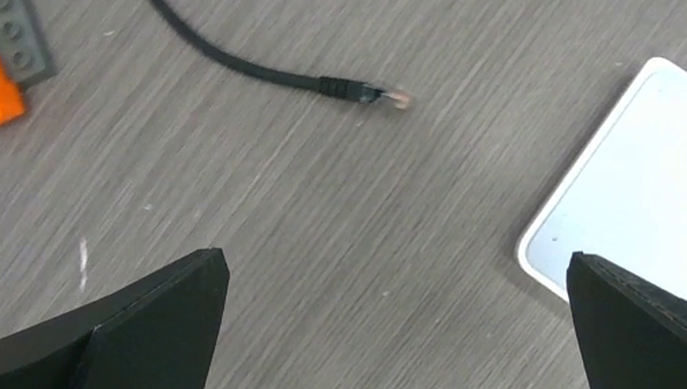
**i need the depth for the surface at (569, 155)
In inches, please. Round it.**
10 inches

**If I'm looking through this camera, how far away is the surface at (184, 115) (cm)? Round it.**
29 centimetres

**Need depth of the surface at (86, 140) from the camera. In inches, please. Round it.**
12 inches

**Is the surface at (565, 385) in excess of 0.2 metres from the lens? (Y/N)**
Y

